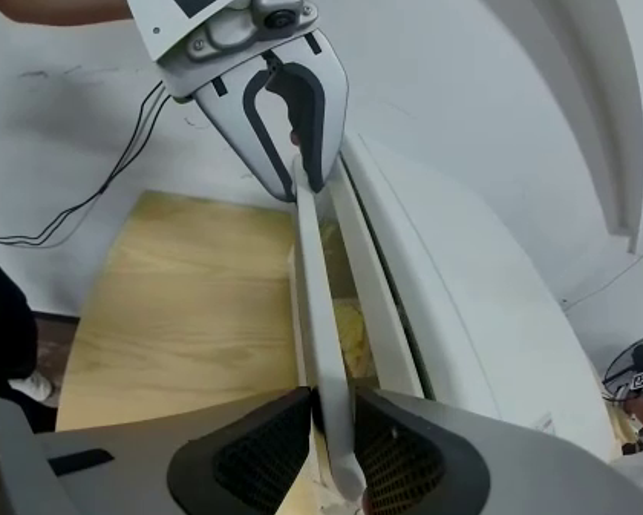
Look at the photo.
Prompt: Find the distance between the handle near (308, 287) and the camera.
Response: 128 millimetres

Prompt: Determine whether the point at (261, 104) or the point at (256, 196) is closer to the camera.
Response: the point at (261, 104)

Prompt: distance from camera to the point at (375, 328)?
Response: 123 millimetres

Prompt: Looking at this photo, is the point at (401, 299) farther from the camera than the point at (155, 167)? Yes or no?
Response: no

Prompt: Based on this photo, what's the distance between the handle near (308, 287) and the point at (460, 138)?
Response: 555 millimetres

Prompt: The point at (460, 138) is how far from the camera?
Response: 464 millimetres

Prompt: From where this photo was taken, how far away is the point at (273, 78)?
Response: 146 millimetres

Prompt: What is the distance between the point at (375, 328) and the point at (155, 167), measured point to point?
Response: 526 millimetres

